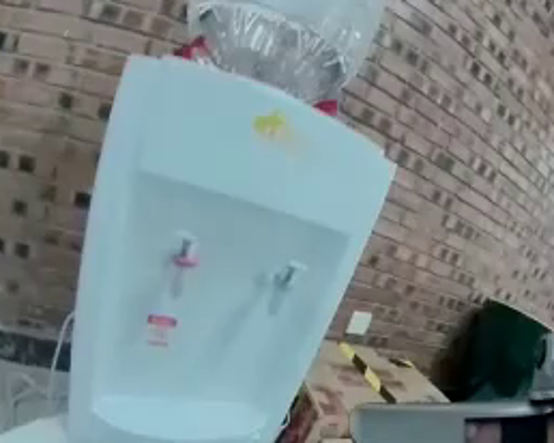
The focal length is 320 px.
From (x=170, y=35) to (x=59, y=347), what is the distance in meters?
0.899

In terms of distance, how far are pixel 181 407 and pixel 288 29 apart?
1.518ft

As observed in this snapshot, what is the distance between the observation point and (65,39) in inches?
26.32

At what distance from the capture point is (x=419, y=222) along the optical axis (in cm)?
108.6

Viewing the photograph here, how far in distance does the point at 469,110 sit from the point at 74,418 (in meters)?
1.319

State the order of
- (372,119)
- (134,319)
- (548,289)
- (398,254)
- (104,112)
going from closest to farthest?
(134,319) < (104,112) < (372,119) < (398,254) < (548,289)

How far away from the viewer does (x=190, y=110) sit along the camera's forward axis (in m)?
0.264

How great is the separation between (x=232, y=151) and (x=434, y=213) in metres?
1.005

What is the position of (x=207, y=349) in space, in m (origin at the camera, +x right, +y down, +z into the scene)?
(-0.082, 0.149, 0.354)

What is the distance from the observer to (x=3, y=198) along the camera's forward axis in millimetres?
689

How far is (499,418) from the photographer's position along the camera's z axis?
0.335 feet

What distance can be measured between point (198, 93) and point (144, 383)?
0.321 m

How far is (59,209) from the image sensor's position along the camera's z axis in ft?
2.436

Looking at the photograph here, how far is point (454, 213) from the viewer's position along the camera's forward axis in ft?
3.689

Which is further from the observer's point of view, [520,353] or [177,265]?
[520,353]

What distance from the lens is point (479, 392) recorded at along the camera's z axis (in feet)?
3.736

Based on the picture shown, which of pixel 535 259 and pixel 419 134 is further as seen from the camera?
pixel 535 259

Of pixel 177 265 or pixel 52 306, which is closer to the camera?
pixel 177 265

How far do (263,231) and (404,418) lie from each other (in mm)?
217

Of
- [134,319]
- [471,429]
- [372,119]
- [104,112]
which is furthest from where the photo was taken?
[372,119]

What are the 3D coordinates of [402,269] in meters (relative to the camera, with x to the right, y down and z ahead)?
(0.449, 0.162, 1.112)

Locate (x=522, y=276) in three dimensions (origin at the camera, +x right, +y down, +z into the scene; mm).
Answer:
(1196, 215, 1362)

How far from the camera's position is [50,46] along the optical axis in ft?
2.165
